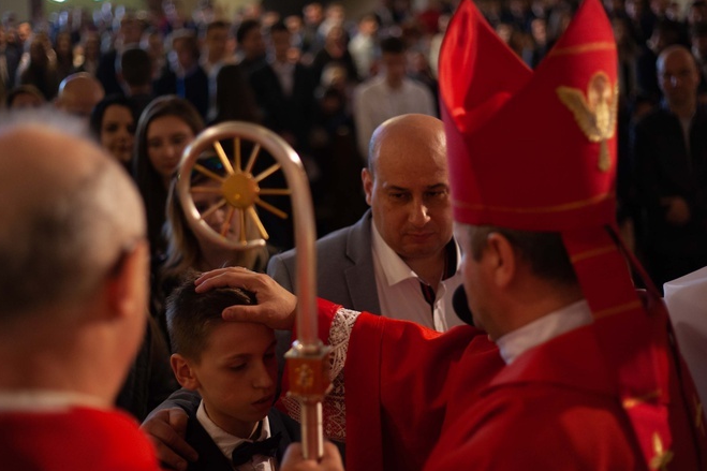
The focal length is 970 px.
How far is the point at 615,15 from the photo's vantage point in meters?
13.1

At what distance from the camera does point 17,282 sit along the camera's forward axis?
1.07 metres

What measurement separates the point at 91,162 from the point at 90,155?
14mm

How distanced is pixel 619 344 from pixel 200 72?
22.0 ft

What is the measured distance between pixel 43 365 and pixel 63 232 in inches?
6.2

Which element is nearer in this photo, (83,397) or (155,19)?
(83,397)

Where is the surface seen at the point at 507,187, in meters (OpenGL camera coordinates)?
(0.26, 0.08, -1.65)

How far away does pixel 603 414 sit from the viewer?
1596 mm

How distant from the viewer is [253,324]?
2084 mm

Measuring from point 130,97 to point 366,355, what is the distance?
3.61 m

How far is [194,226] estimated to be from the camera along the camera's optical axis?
144cm

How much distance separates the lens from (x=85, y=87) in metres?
5.50

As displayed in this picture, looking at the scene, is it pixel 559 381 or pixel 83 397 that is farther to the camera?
pixel 559 381

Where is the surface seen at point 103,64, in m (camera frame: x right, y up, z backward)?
(-2.23, 1.52, -8.68)

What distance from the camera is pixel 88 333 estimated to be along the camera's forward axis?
1.13m

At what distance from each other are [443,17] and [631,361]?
13454mm

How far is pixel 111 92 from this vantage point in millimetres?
8550

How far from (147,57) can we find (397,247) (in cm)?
383

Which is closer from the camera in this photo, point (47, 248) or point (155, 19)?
point (47, 248)

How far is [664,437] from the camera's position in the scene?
5.29 feet

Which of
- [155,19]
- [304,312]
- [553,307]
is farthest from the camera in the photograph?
[155,19]

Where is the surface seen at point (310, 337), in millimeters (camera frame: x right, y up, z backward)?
(-63, -150, -1430)

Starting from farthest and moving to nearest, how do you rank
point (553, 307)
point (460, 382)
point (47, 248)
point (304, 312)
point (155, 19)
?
point (155, 19) > point (460, 382) > point (553, 307) > point (304, 312) > point (47, 248)
